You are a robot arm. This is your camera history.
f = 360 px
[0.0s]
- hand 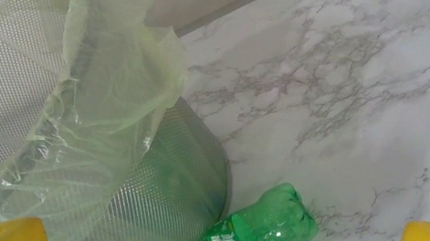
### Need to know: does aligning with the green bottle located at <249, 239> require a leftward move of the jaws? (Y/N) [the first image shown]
N

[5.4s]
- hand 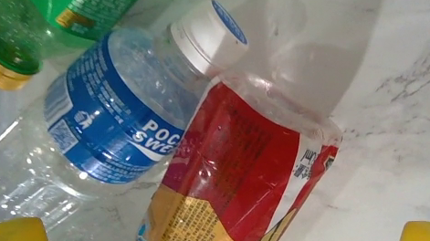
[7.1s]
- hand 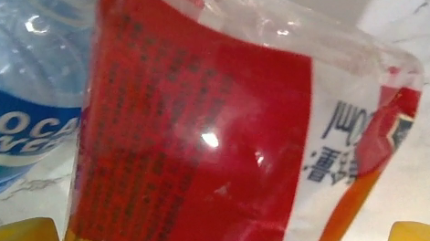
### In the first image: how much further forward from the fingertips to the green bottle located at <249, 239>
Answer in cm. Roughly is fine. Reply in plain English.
About 18 cm along the axis.

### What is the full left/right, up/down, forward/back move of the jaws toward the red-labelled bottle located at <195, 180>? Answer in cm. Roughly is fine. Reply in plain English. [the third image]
Estimate: 0 cm left, 4 cm up and 2 cm back.

